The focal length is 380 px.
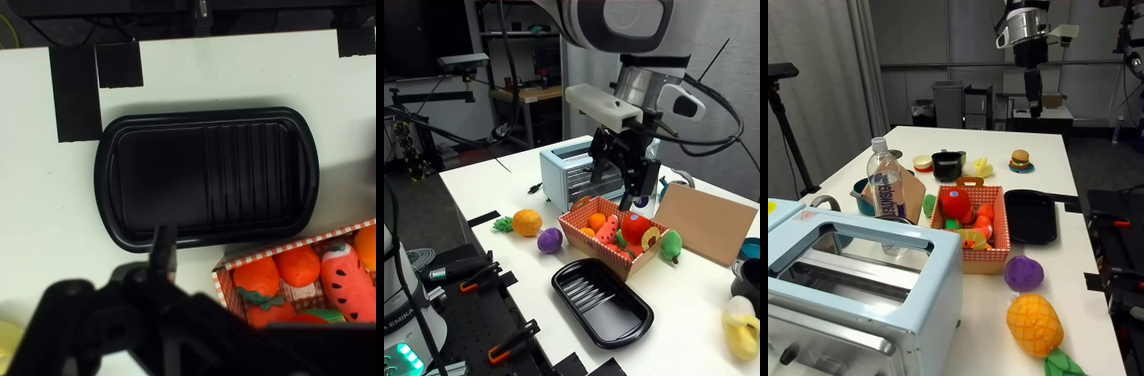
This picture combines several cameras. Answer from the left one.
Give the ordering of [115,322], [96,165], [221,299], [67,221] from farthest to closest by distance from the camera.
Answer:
1. [67,221]
2. [96,165]
3. [221,299]
4. [115,322]

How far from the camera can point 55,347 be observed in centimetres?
8.8

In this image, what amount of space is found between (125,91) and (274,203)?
0.225 metres

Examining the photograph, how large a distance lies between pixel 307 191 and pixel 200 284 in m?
0.176

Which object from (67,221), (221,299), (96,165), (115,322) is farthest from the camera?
(67,221)

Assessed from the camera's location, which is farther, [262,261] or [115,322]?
[262,261]

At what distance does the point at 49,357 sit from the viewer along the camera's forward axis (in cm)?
8.5

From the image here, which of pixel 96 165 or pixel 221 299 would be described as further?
pixel 96 165

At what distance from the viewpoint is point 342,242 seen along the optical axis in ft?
1.479

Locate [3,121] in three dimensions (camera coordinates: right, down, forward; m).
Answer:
(-0.205, -0.074, 0.436)

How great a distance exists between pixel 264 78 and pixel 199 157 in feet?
0.403

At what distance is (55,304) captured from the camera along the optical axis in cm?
10.3

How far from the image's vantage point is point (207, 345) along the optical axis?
0.082 metres

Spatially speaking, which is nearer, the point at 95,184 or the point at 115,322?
the point at 115,322

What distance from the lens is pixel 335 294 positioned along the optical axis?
44.8 cm

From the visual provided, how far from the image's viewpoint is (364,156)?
0.482m

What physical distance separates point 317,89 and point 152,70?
0.201 metres

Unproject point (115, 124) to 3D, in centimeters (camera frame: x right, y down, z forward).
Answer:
(-7.9, -7.0, 42.7)

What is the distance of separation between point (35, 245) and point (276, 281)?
0.932ft

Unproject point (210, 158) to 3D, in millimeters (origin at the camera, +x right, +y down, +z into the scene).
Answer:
(27, -36, 462)

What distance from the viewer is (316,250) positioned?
0.477 m

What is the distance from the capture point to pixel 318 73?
46.2 cm

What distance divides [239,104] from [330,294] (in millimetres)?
255
